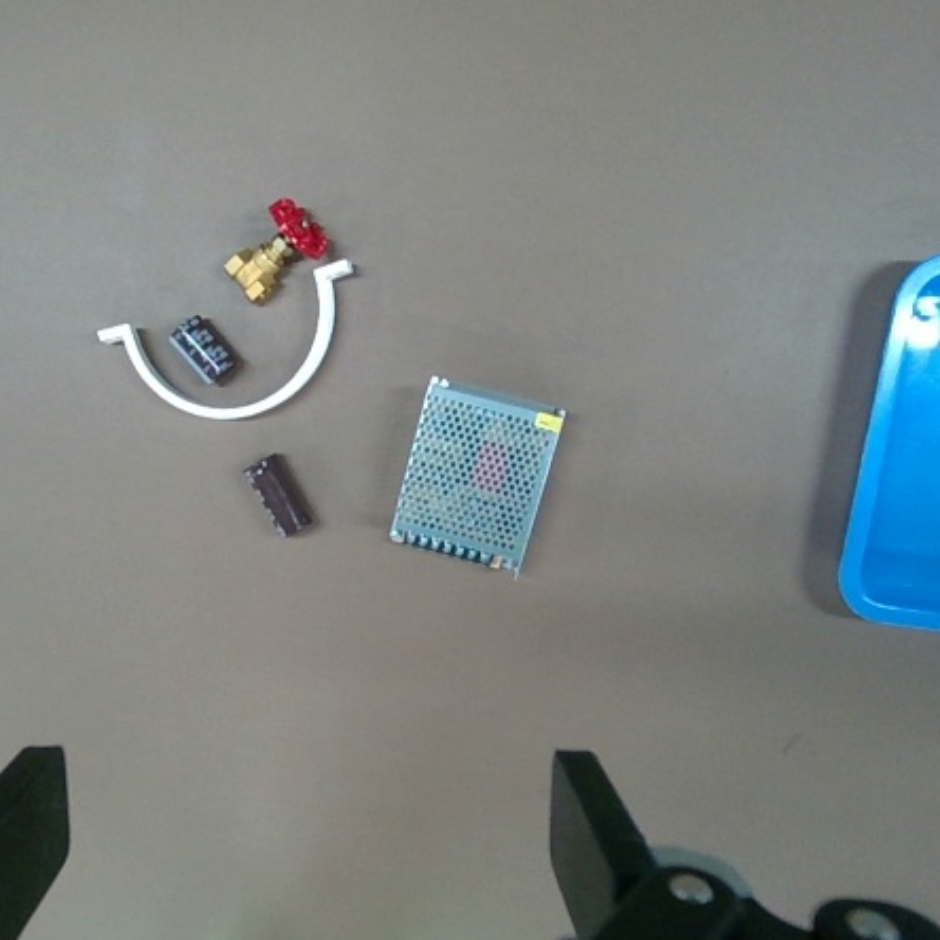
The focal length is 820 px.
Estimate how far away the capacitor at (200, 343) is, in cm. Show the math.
Real size ≈ 5.2 cm
Endpoints: (183, 322), (227, 376)
Size in pixels = √((227 − 183)² + (376 − 322)²) = 70 px
Distance = focal length × real size / size in pixels = 820 × 5.2 / 70 = 60.9 cm
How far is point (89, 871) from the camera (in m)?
0.710
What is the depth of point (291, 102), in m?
0.610
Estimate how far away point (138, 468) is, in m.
0.659
